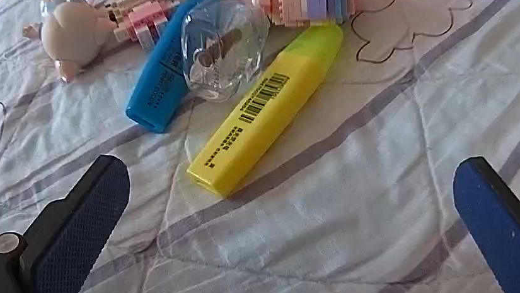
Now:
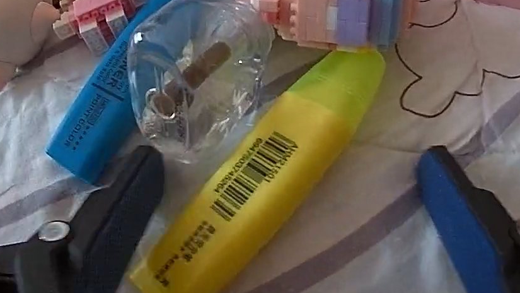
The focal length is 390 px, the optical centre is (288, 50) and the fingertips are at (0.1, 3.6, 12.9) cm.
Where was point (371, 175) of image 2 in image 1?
[338, 100]
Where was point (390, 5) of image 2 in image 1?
out of view
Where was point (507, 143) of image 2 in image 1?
[433, 74]
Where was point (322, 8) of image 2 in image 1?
out of view
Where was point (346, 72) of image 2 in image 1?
[317, 38]
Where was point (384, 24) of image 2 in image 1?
[336, 4]
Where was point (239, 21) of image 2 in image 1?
[246, 15]
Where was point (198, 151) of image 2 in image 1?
[226, 95]
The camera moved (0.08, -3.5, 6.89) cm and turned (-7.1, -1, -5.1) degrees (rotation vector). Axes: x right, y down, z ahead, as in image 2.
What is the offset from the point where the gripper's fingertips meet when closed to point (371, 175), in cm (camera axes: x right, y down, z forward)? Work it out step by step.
Same point in image 1: (338, 100)
Lens distortion: small
Without the rotation = (338, 100) rotated by (7.1, 1, 5.1) degrees = (342, 56)
Parallax in y = 56 - 175 = -119 px
Pixels from centre = 56 - 50 = 6 px
Depth = (focal length * move down - pixels from centre * move ahead) / parallax = (390 * (-3.5) - 6 * 6.89) / (-119) = (-1365 - 41.34) / (-119) = -1406.34 / (-119) = 11.8 cm
Right of the camera ~ 2.6 cm
Down from the camera ~ 4.0 cm
From the fingertips = (right, down, depth) - fingertips = (2.6, 4.0, 11.8) - (0.1, 3.6, 12.9) = (2.5, 0.4, -1.1) cm
Between the fingers? maybe
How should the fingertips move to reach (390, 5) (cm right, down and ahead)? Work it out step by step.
Same point in image 1: out of view, so can't triangulate
Depth by eye ~ 11.4 cm
Right of the camera = (x - centre x) * depth / focal length = (390 - 288) * 11.4 / 390 = 3.0 cm
Down from the camera = (y - centre y) * depth / focal length = (5 - 50) * 11.4 / 390 = -1.3 cm
From the fingertips = (right, down, depth) - fingertips = (3.0, -1.3, 11.4) - (0.1, 3.6, 12.9) = (2.9, -4.9, -1.5) cm
Between the fingers? no
